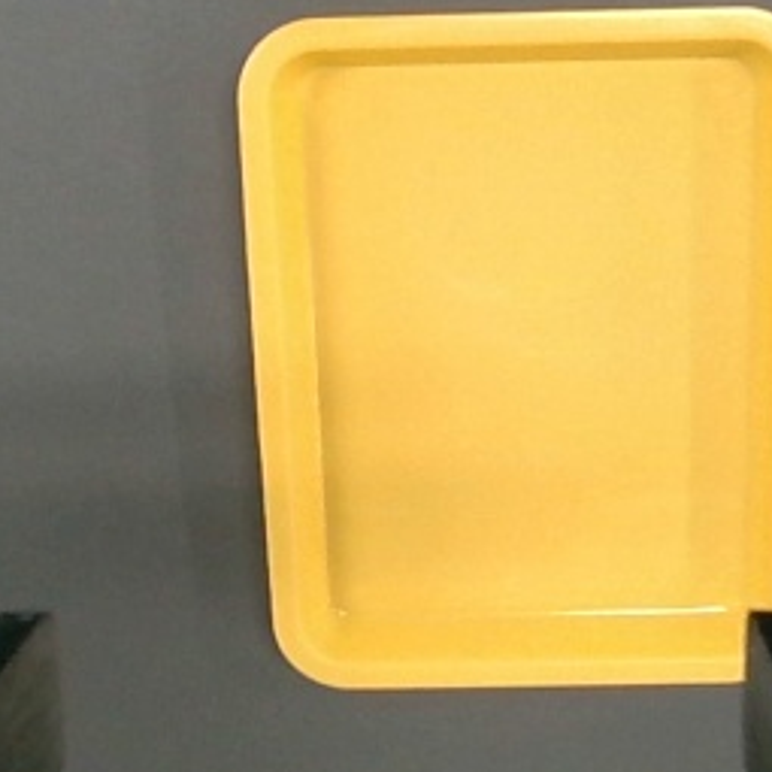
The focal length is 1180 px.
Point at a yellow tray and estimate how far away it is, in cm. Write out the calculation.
Location: (528, 343)
Edges: (530, 14), (537, 686)
Size in the image = sqrt((537 - 530)**2 + (686 - 14)**2) = 672 px
True size ~ 33.4 cm
Distance = focal length * true size / size in the image = 1180 * 33.4 / 672 = 58.6 cm
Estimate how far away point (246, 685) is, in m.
0.62
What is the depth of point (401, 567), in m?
0.61
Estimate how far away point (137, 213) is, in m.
0.58
